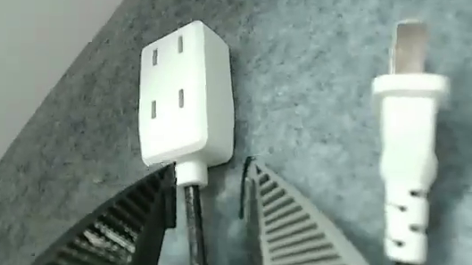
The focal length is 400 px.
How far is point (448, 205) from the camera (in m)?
0.091
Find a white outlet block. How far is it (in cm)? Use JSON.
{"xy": [182, 95], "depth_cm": 13.2}
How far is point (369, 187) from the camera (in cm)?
10.3
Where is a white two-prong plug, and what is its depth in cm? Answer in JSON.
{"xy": [407, 158], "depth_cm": 8.5}
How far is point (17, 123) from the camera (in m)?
0.231
